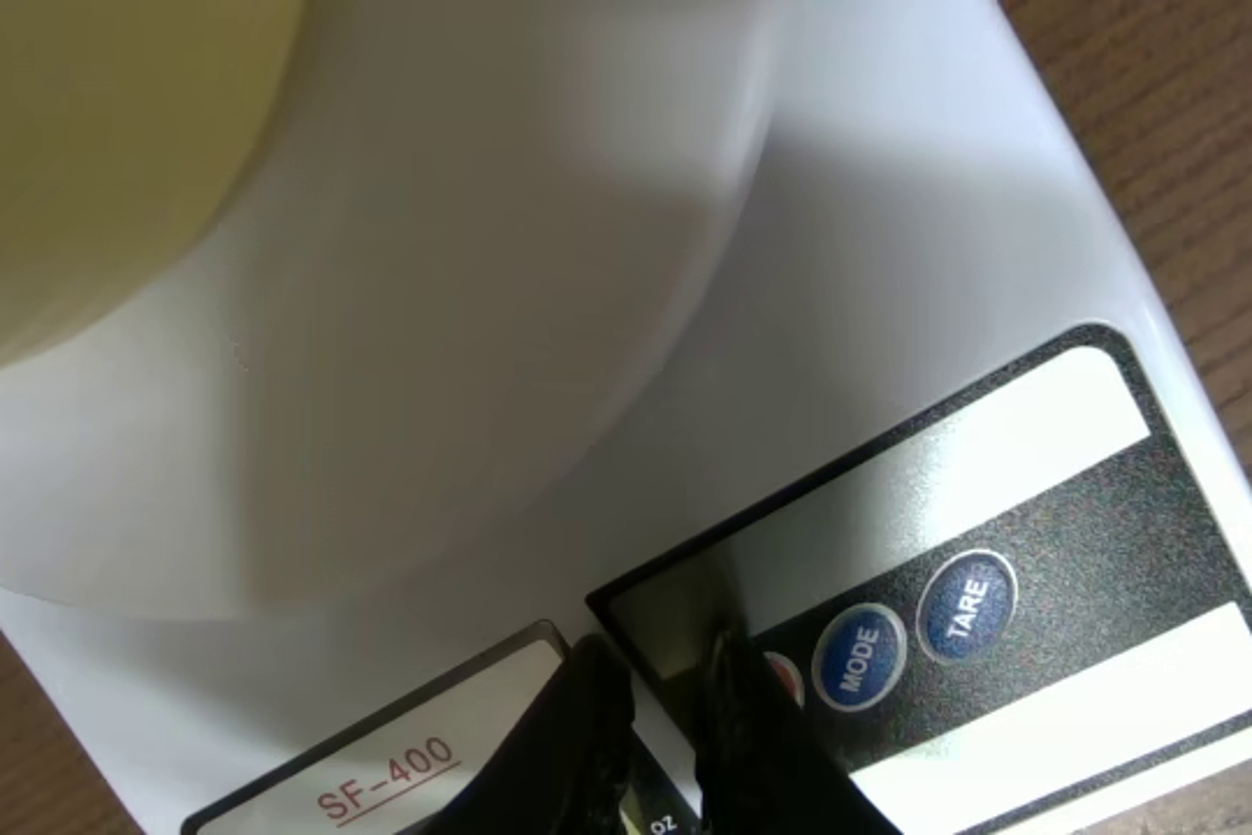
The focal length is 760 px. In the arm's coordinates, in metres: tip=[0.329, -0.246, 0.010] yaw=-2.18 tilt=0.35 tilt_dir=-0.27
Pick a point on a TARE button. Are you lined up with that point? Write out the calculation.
TARE button: at (970, 606)
Going straight down, the gripper lands at: (660, 685)
Error right in the picture ~ 0.038 m
Error up in the picture ~ 0.012 m
Picture right, in the arm's axes = (cos(yaw), sin(yaw)) = (cos(-2.18), sin(-2.18)) = (-0.572, -0.820)
Picture up, in the arm's axes = (-sin(yaw), cos(yaw)) = (0.820, -0.572)
Move = error right * picture right + error up * picture up = 0.038 * (-0.572, -0.820) + 0.012 * (0.820, -0.572) = (-0.012, -0.038) m
Target = tip + move = (0.329, -0.246) + (-0.012, -0.038) = (0.317, -0.284) m
Length of the move = sqrt((-0.012)**2 + (-0.038)**2) = 0.040 m
Lined up (within 0.02 m)? 0.040 >= 0.02, so no
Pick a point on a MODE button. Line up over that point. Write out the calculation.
MODE button: at (859, 657)
Going straight down, the gripper lands at: (660, 685)
Error right in the picture ~ 0.025 m
Error up in the picture ~ 0.005 m
Picture right, in the arm's axes = (cos(yaw), sin(yaw)) = (cos(-2.18), sin(-2.18)) = (-0.572, -0.820)
Picture up, in the arm's axes = (-sin(yaw), cos(yaw)) = (0.820, -0.572)
Move = error right * picture right + error up * picture up = 0.025 * (-0.572, -0.820) + 0.005 * (0.820, -0.572) = (-0.010, -0.023) m
Target = tip + move = (0.329, -0.246) + (-0.010, -0.023) = (0.319, -0.269) m
Length of the move = sqrt((-0.010)**2 + (-0.023)**2) = 0.025 m
Lined up already (within 0.02 m)? 0.025 >= 0.02, so no
